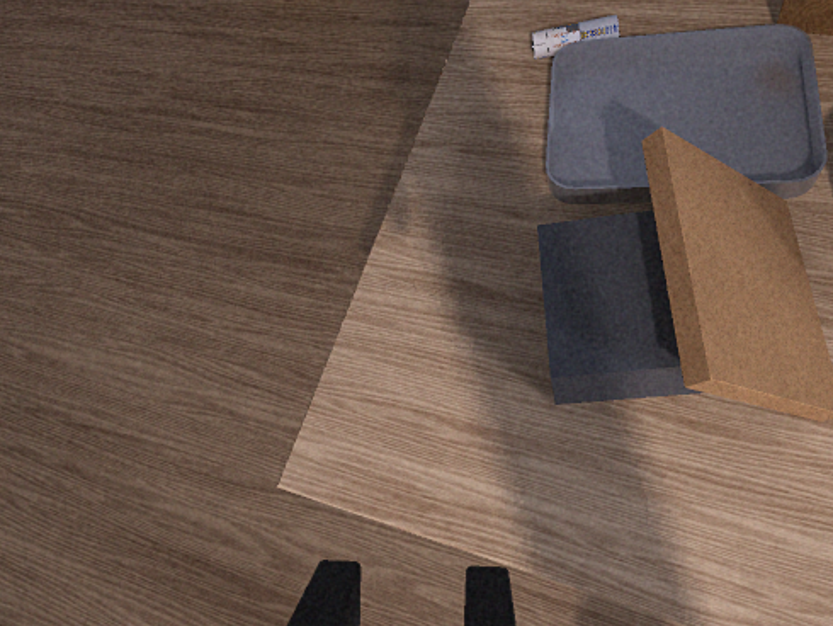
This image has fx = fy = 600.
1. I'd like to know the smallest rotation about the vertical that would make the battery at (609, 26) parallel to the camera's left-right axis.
2 deg
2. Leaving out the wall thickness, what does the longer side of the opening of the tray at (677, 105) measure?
18.7 cm
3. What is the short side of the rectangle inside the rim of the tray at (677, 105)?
14.0 cm
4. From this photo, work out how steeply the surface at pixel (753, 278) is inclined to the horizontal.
46 deg
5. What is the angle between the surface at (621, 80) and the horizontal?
0 deg
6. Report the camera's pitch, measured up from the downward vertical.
29 deg
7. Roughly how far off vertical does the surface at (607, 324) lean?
90 deg
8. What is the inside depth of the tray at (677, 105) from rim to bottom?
1.7 cm
